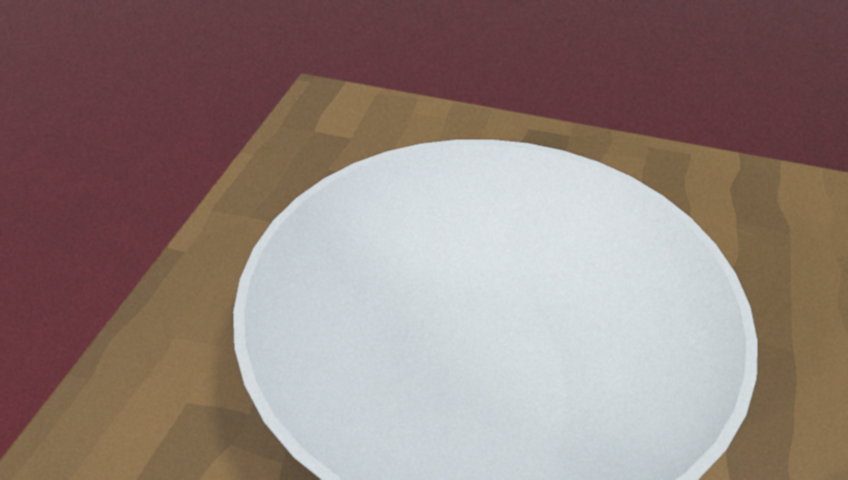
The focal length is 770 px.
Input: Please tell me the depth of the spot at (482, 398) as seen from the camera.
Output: approximately 24.7 centimetres
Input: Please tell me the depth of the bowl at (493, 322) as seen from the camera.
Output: approximately 27.0 centimetres
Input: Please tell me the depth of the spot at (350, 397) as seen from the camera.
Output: approximately 24.3 centimetres
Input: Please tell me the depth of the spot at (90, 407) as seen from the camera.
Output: approximately 24.7 centimetres
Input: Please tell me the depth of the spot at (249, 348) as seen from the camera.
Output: approximately 21.9 centimetres
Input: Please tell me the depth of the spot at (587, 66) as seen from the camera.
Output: approximately 188.0 centimetres
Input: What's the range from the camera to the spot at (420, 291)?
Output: approximately 28.0 centimetres
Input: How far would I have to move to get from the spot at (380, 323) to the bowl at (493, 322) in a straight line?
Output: approximately 4.0 centimetres
